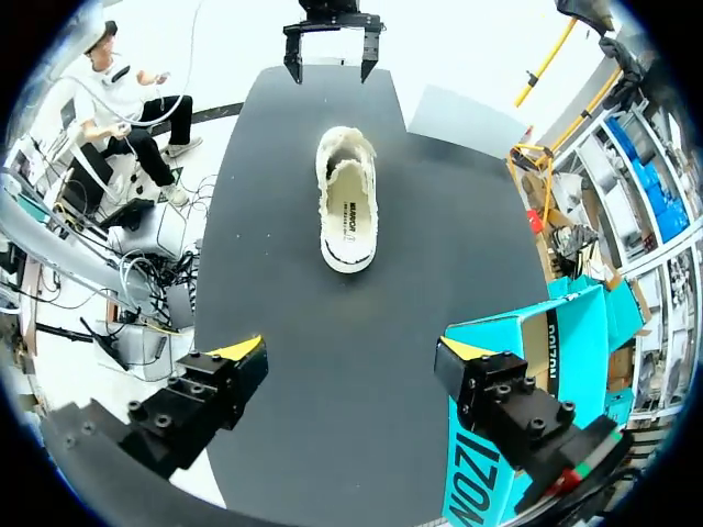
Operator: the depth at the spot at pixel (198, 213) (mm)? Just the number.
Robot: 1108
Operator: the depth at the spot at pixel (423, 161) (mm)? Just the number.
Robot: 430
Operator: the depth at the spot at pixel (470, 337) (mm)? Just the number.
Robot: 264
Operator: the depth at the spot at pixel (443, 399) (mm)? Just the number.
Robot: 287
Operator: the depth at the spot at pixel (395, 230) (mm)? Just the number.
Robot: 367
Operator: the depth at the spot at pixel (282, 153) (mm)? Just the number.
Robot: 390
